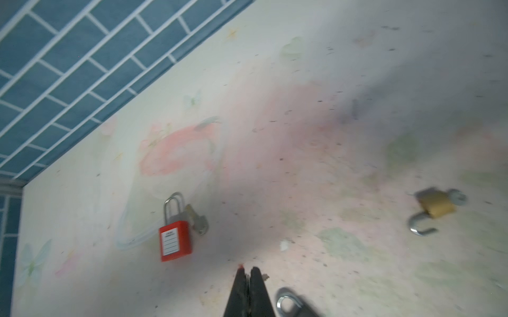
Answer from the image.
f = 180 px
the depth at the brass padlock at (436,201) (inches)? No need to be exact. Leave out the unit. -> 7
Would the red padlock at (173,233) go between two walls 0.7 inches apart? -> No.
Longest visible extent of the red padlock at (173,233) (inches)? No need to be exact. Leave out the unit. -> 4
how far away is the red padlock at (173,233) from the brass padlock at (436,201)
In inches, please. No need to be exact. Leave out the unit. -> 12
